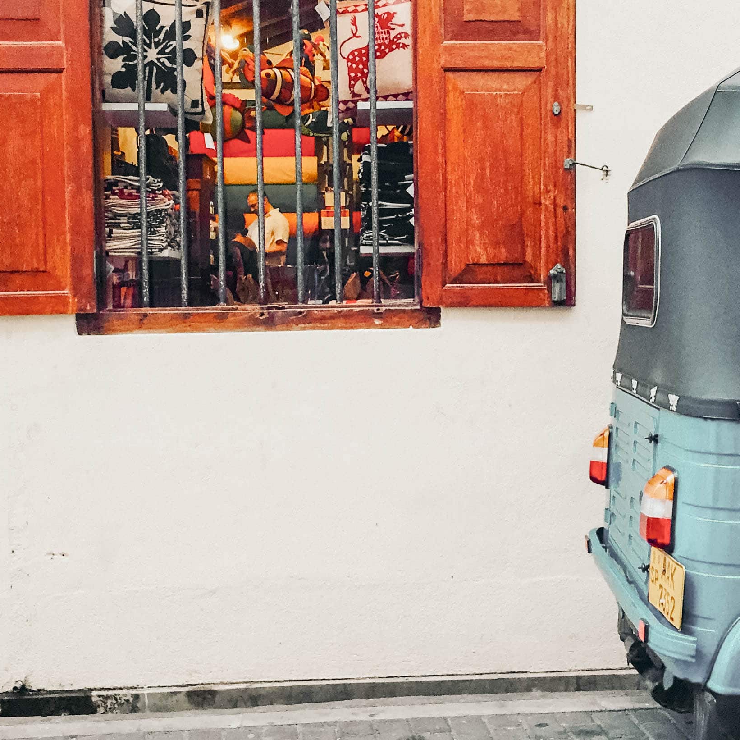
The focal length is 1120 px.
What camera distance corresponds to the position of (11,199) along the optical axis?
15.5 ft

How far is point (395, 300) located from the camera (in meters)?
5.01

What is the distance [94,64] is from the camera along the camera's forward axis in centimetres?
481

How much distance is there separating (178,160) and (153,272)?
1.67 ft

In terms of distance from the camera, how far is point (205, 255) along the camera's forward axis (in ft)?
16.5

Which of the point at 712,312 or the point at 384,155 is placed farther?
the point at 384,155

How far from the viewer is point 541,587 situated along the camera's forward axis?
4.95 metres

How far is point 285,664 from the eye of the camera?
492 cm

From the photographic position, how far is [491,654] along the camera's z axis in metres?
4.95

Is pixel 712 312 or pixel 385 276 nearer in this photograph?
pixel 712 312

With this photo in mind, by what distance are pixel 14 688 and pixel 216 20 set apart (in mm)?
2990

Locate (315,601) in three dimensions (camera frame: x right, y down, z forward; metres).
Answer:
(-0.23, 0.99, 4.91)

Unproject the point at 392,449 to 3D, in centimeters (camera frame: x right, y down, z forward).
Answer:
(10, 34, 489)

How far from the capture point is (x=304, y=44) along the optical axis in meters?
5.00

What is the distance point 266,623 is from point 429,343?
139 centimetres

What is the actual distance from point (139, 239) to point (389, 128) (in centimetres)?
121

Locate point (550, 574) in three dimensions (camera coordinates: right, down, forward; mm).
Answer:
(794, 894, 4952)

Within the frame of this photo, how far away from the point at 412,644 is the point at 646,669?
1.20 metres

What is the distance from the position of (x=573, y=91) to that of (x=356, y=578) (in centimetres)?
230

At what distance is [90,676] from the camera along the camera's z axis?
4895mm
